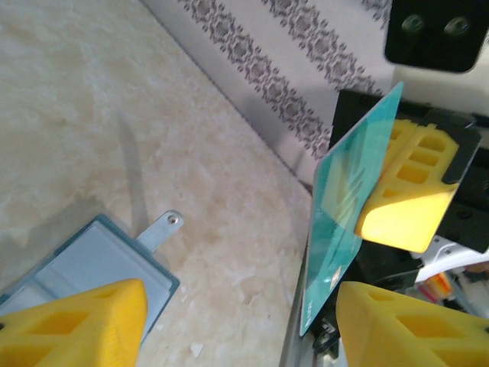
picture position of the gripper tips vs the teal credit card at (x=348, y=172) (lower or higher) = lower
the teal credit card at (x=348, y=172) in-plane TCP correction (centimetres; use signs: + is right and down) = +3, -4
